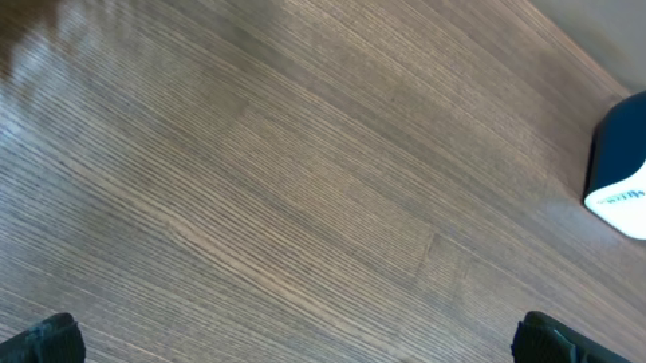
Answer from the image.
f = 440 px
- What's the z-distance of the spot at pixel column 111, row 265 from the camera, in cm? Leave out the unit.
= 22.5
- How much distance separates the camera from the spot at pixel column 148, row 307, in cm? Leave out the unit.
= 22.8
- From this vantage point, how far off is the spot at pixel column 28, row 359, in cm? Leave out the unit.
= 7.4
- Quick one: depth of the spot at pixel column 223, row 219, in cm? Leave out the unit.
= 25.8
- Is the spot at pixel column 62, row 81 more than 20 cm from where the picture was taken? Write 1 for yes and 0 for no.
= 1
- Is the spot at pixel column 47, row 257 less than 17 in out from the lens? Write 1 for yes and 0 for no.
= 1
